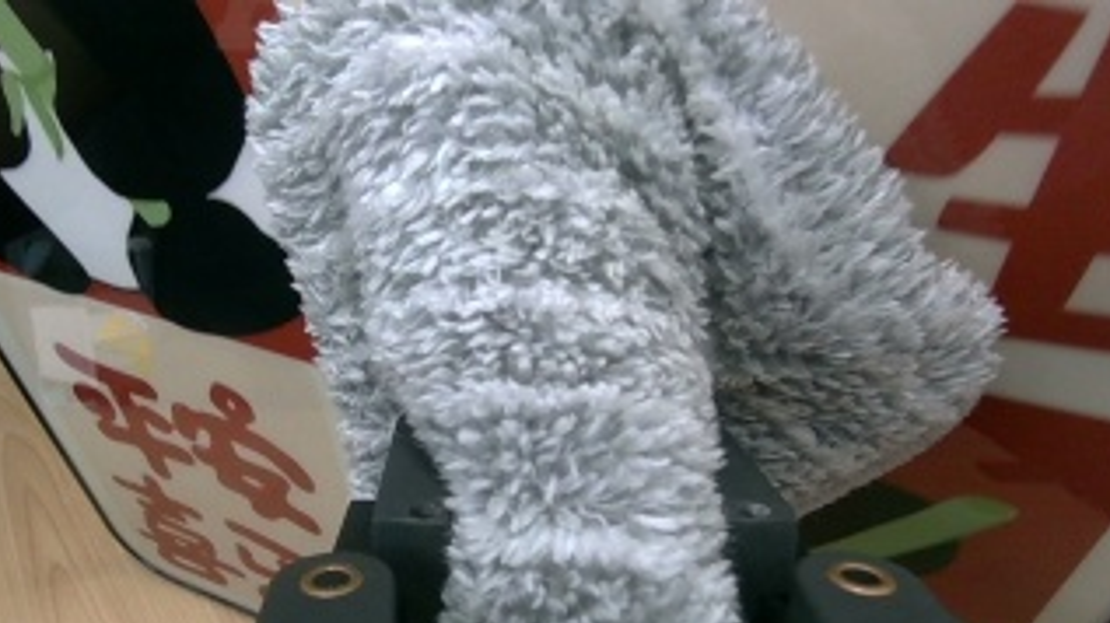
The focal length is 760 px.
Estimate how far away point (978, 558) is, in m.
0.13
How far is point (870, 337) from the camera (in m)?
0.09
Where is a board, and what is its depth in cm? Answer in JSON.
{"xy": [1076, 264], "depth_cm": 9.6}
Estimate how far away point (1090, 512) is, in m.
0.12
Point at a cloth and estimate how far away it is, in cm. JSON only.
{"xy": [572, 351], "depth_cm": 7.6}
